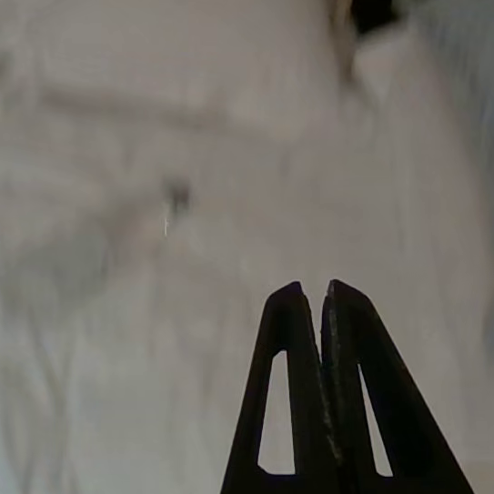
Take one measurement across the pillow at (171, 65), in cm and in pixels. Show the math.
Real size ≈ 40.1 cm
Edges: (36, 65), (337, 65)
Size in the image = 337 - 36 = 301 px
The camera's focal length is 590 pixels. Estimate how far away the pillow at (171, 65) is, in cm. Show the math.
Depth = focal length * real size / size in the image = 590 * 40.1 / 301 = 78.6 cm
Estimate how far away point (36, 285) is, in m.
0.551
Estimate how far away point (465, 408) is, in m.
0.452
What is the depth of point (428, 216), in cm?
61.0
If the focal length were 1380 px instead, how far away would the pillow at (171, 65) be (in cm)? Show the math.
Depth = focal length * real size / size in the image = 1380 * 40.1 / 301 = 183.8 cm
